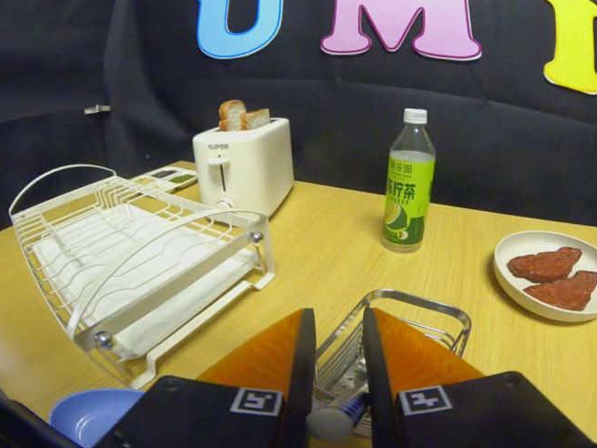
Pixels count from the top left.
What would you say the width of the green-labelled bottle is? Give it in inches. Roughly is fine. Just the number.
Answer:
2
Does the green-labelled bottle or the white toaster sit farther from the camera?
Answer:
white toaster
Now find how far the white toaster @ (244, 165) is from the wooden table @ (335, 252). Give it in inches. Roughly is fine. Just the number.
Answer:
7
